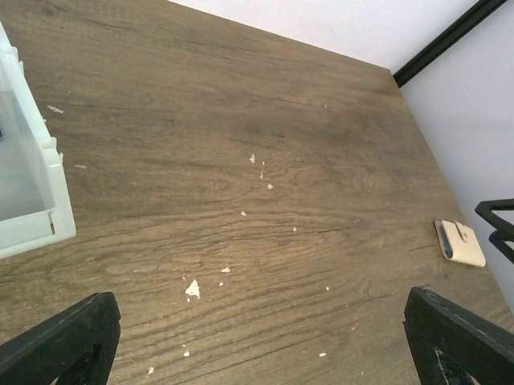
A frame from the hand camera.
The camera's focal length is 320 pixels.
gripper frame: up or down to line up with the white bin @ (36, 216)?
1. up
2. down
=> 2
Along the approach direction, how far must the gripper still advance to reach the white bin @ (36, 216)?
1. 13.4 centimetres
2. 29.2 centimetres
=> 1
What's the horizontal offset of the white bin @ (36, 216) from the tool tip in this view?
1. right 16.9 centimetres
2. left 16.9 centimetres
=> 2
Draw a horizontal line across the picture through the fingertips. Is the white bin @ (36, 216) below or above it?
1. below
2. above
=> 2
